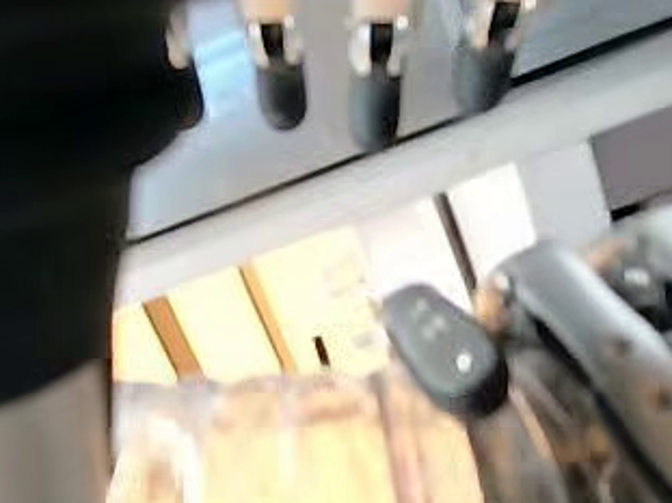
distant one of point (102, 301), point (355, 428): Point (355, 428).
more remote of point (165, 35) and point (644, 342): Point (644, 342).
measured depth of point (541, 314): 5.1 inches.
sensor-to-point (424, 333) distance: 5.0 inches.
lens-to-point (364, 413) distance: 4.8 inches.
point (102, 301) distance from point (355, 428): 2.5 inches.
